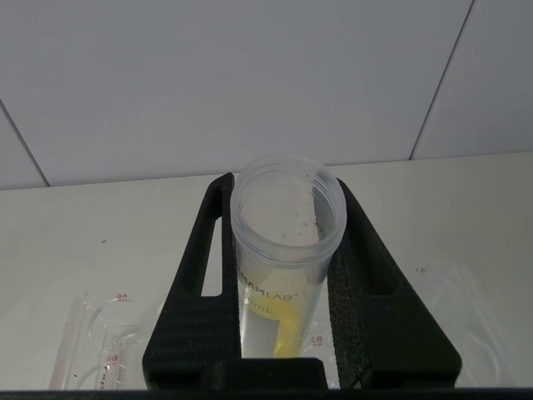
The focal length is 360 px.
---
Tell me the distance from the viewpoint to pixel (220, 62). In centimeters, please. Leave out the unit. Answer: 30.6
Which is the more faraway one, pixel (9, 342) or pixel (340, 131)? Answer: pixel (340, 131)
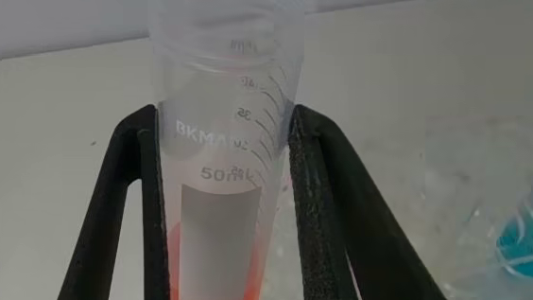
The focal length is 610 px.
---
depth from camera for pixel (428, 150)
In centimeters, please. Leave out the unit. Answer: 42.8
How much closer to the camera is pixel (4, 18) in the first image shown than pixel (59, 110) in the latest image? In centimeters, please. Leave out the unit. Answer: 15.2
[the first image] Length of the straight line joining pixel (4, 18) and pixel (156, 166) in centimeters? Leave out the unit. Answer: 17.6
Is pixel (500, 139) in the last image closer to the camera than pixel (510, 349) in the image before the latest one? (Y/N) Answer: N
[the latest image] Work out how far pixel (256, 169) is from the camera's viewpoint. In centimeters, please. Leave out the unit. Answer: 12.6
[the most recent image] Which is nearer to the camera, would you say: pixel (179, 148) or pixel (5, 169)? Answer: pixel (179, 148)
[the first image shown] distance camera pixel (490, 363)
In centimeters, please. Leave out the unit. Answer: 26.8
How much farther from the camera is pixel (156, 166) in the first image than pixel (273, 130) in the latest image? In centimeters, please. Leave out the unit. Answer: 25.4
